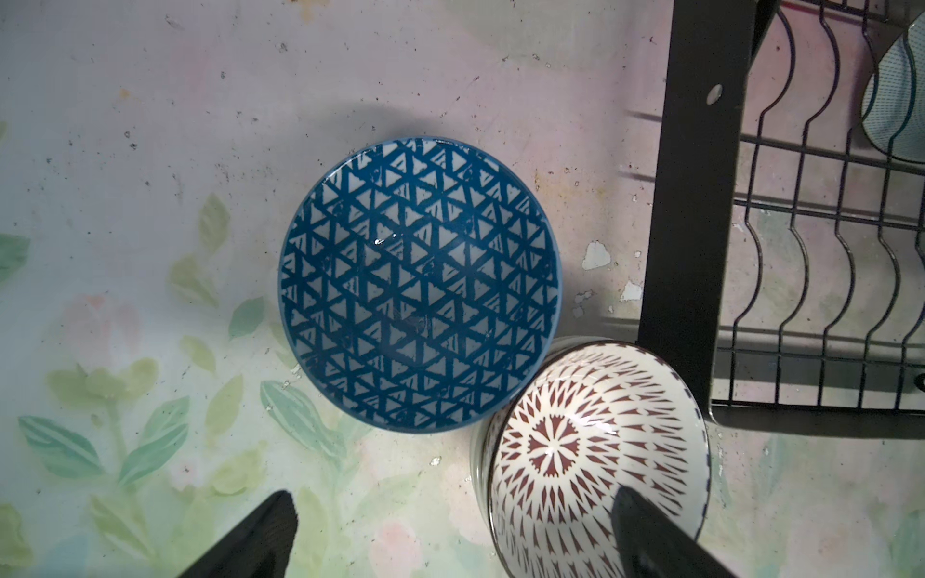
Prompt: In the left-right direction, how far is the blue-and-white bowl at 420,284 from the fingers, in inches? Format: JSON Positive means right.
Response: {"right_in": -0.7}

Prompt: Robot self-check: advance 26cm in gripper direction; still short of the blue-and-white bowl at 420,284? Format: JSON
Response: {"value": false}

